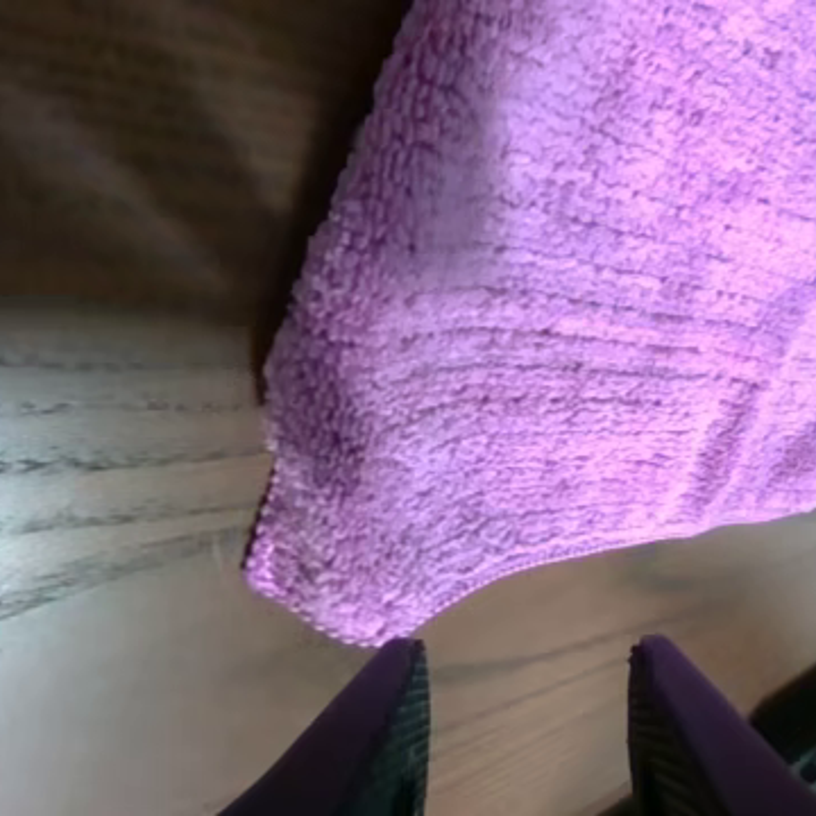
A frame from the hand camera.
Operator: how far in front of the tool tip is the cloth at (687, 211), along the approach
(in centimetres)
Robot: about 8.7 centimetres
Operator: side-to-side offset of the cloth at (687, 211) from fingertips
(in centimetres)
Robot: 3.7 centimetres right
